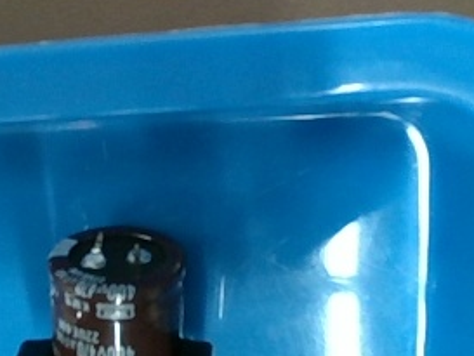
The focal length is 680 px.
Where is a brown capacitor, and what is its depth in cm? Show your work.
Position in the image: (113, 342)
Edges: (52, 344), (176, 344)
Span in the image = 176 - 52 = 124 px
Real span ≈ 2.6 cm
Distance from the camera = focal length · real span / span in the image = 680 · 2.6 / 124 = 14.3 cm
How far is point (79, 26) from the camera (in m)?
0.152
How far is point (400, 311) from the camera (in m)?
0.160
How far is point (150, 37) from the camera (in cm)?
11.6
